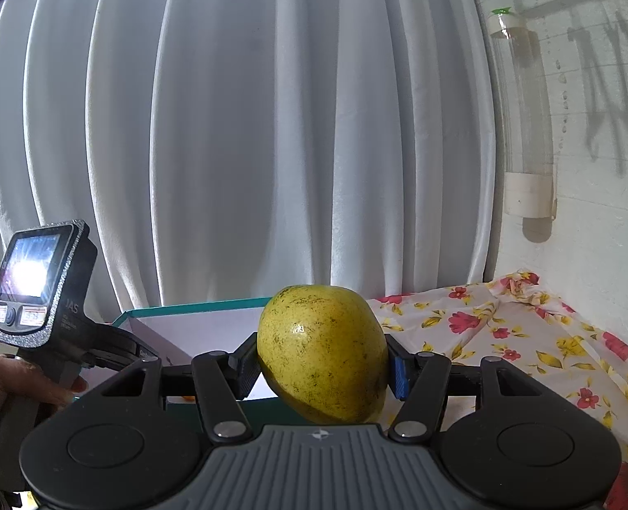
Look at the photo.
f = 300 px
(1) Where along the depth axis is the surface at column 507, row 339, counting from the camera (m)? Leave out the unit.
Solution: 0.414
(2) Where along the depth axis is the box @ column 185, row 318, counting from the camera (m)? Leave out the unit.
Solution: 0.398
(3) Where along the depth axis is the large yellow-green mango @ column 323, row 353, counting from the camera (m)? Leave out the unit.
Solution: 0.097
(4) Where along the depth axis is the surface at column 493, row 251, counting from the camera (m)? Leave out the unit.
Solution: 0.626
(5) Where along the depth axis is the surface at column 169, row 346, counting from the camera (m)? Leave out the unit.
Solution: 0.406
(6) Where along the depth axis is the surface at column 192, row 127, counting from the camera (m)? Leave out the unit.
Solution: 0.469
